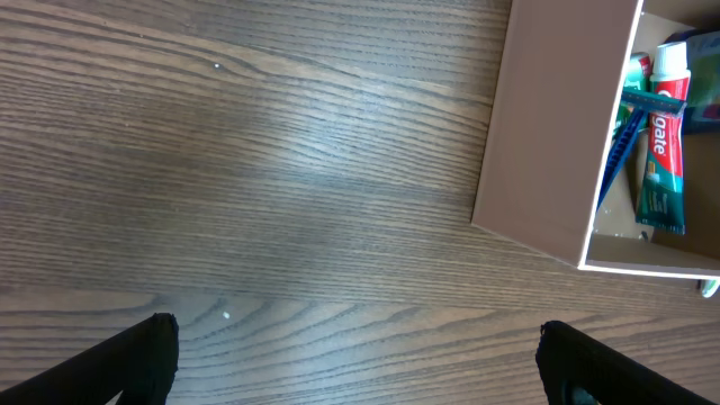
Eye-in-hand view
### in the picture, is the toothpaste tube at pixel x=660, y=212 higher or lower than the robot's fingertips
The toothpaste tube at pixel x=660, y=212 is higher in the picture.

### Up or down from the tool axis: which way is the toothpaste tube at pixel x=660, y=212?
In the end effector's frame, pointing straight at the toothpaste tube at pixel x=660, y=212 requires the gripper to move down.

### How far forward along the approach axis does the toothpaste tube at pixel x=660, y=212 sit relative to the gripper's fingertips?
18.8 centimeters or so.

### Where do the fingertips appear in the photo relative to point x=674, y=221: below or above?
In the photo, the fingertips are below point x=674, y=221.

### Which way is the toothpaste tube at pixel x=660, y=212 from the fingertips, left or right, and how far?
Roughly 24.1 centimeters to the right for the toothpaste tube at pixel x=660, y=212.

